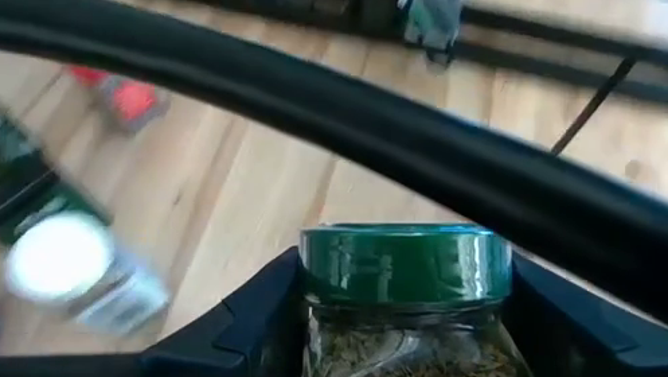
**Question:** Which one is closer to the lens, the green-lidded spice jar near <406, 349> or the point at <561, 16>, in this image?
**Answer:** the green-lidded spice jar near <406, 349>

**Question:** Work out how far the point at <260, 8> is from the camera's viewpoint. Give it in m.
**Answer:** about 0.46 metres

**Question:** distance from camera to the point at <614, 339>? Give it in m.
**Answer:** about 0.06 metres

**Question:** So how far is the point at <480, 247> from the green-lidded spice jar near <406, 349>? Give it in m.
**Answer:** about 0.02 metres

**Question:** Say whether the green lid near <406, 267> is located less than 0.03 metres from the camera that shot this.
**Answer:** nope

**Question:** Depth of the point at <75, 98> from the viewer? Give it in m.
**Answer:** about 0.41 metres

